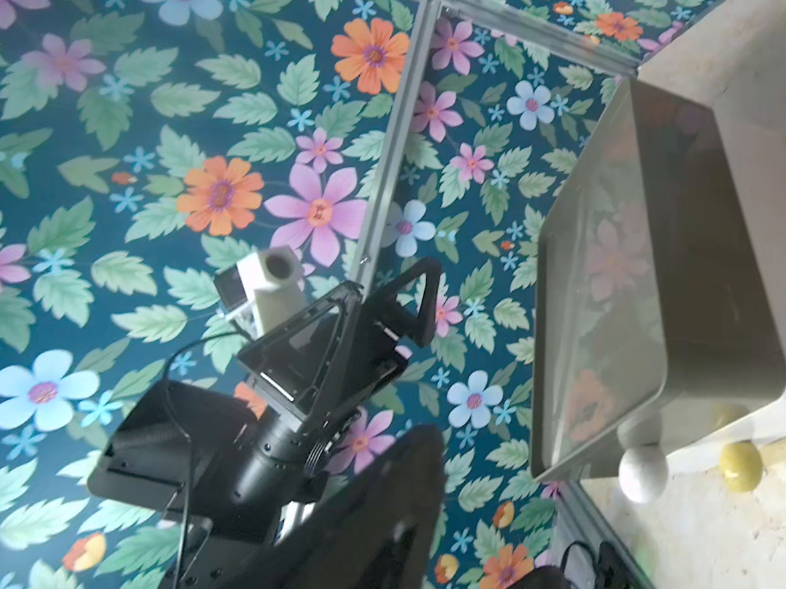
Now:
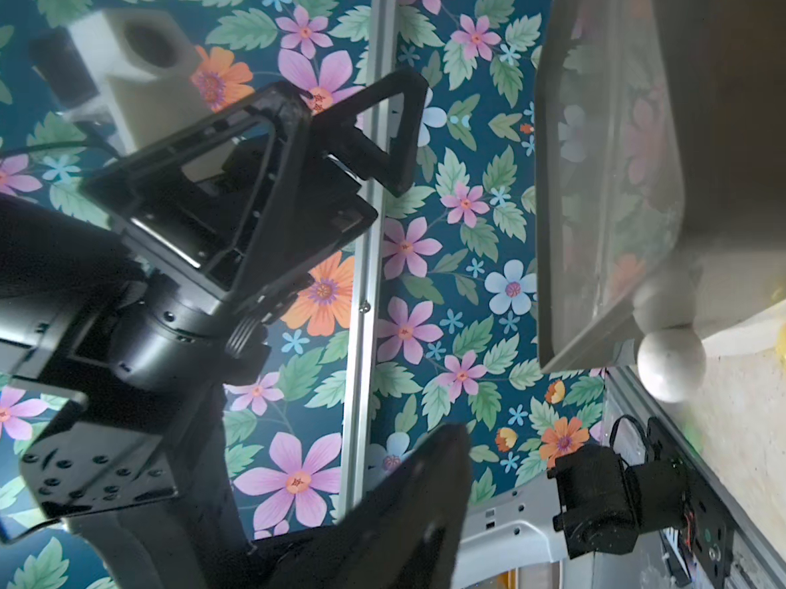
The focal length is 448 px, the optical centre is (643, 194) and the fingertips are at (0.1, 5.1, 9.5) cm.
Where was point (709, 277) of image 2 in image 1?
[672, 406]
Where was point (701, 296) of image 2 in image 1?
[666, 421]
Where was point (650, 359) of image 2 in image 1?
[630, 468]
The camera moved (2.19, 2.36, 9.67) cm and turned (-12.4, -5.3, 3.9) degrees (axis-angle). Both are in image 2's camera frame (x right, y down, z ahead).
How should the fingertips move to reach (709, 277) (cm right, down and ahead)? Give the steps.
Match in image 1: (672, 406)
Lens distortion: small, but non-square pixels can throw off triangulation
Depth by eye: about 13.1 cm
Right of the camera = (x - centre x) * depth / focal length = (709 - 643) * 13.1 / 448 = 1.9 cm
Down from the camera = (y - centre y) * depth / focal length = (277 - 194) * 13.1 / 448 = 2.4 cm
Offset = (right, down, depth) - fingertips = (1.9, 2.4, 13.1) - (0.1, 5.1, 9.5) = (1.8, -2.7, 3.6) cm
Between the fingers? no
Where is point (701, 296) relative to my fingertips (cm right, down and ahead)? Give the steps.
Match in image 1: (666, 421)
Lens distortion: small, but non-square pixels can throw off triangulation
Depth by eye: about 15.0 cm
Right of the camera: about 2.0 cm
Down from the camera: about 3.2 cm
Offset = (right, down, depth) - fingertips = (2.0, 3.2, 15.0) - (0.1, 5.1, 9.5) = (1.9, -1.9, 5.5) cm
Between the fingers? no
